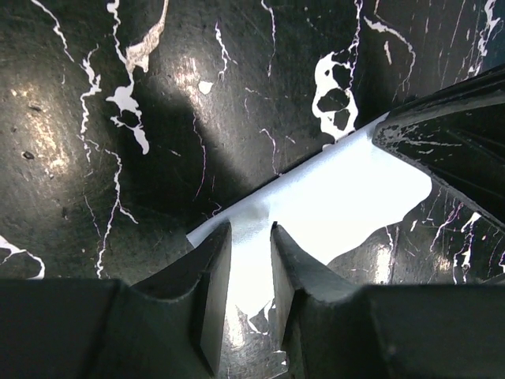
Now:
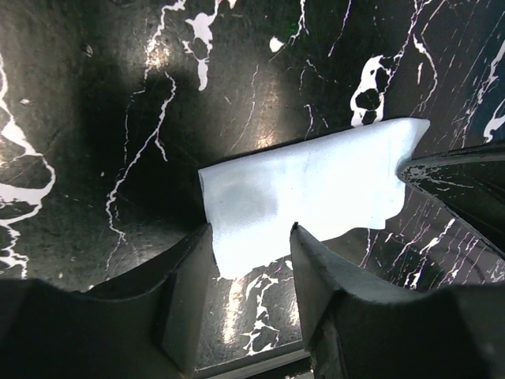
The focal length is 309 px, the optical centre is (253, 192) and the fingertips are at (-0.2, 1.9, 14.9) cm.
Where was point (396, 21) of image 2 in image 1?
[337, 12]
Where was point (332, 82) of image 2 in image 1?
[283, 99]
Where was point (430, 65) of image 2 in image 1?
[399, 39]
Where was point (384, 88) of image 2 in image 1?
[349, 83]
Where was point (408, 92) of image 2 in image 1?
[381, 77]
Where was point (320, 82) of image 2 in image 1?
[269, 103]
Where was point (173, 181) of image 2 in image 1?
[150, 238]
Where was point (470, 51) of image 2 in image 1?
[449, 6]
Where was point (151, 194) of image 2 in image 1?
[134, 255]
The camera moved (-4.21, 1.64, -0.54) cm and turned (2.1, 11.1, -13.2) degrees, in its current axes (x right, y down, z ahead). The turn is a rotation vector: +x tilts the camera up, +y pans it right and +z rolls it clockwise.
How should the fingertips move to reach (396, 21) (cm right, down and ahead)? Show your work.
In image 1: (337, 12)
Lens distortion: small
With the camera's turn undone = (337, 12) rotated by (-2.1, -11.1, 13.2) degrees = (309, 50)
Disparity in x = 309 - 396 = -87 px
Pixels from centre = 309 - 253 = 56 px
Depth = (focal length · move right - pixels from centre · move ahead) / disparity = (309 · (-4.21) - 56 · (-0.54)) / (-87) = (-1300.89 - (-30.24)) / (-87) = -1270.65 / (-87) = 14.6 cm
Right of the camera ≈ 6.9 cm
Down from the camera ≈ -8.2 cm
From the fingertips = (right, down, depth) - fingertips = (6.9, -8.2, 14.6) - (-0.2, 1.9, 14.9) = (7.1, -10.1, -0.3) cm
Between the fingers? no
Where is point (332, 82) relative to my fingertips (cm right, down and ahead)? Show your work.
In image 1: (283, 99)
Lens distortion: small
With the camera's turn undone = (283, 99) rotated by (-2.1, -11.1, 13.2) degrees = (242, 114)
Disparity in x = 242 - 332 = -90 px
Pixels from centre = 242 - 253 = -11 px
Depth = (focal length · move right - pixels from centre · move ahead) / disparity = (309 · (-4.21) - (-11) · (-0.54)) / (-90) = (-1300.89 - 5.94) / (-90) = -1306.83 / (-90) = 14.5 cm
Right of the camera = (x - centre x) · depth / focal length = (332 - 253) · 14.5 / 309 = 3.7 cm
Down from the camera = (y - centre y) · depth / focal length = (82 - 192) · 14.5 / 309 = -5.2 cm
From the fingertips = (right, down, depth) - fingertips = (3.7, -5.2, 14.5) - (-0.2, 1.9, 14.9) = (3.9, -7.1, -0.4) cm
Between the fingers? no
